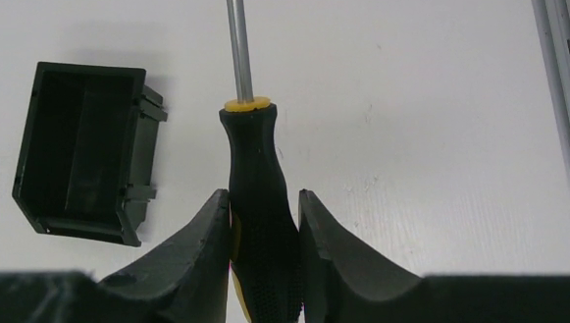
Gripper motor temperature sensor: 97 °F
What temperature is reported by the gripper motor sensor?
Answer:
97 °F
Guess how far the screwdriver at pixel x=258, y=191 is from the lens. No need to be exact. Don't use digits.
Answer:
One hundred twenty-nine millimetres.
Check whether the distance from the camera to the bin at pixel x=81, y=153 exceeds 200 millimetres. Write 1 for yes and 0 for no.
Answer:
1
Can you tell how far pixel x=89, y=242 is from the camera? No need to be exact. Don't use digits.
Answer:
Four hundred seventy-nine millimetres.
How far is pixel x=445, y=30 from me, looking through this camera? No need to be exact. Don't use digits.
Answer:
Four hundred seventy millimetres.
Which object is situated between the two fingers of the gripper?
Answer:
A screwdriver
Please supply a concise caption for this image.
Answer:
Gripper with a screwdriver beside a black bin
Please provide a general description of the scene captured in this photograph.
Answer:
A screwdriver with a black and yellow handle is positioned between the dark fingers of a gripper, above a pale surface. An empty black open-topped container lies to the left, and part of a grey metallic bar or rail is visible at the upper right edge.
